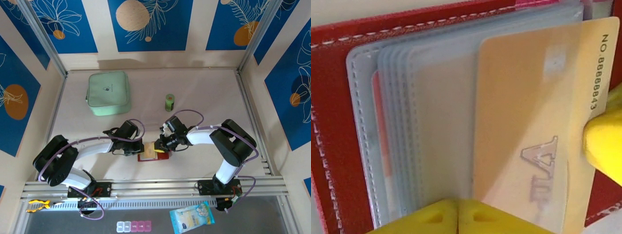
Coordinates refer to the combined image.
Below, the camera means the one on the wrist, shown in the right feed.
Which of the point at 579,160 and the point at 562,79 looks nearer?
the point at 562,79

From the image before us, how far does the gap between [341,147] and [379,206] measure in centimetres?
2.0

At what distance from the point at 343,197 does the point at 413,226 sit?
0.02 m

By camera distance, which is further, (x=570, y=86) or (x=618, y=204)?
(x=618, y=204)

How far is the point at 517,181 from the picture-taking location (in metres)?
0.10

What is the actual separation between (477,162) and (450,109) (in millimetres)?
19

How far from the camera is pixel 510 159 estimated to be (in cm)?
9.9

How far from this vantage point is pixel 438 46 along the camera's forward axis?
0.07 m

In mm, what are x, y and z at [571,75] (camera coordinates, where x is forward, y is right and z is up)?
(101, 30, 12)

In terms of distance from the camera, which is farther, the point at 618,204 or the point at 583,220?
the point at 618,204

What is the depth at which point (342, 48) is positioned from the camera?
0.07 metres

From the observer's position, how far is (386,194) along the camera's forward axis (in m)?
0.09

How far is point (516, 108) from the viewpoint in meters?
0.09

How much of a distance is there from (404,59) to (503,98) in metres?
0.03

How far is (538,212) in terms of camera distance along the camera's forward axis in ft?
0.39

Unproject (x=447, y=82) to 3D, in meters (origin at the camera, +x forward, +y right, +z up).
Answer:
(0.077, -0.004, 0.008)

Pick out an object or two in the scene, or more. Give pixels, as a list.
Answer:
- clear sleeves (425, 124)

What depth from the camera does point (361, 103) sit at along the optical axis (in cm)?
7.3
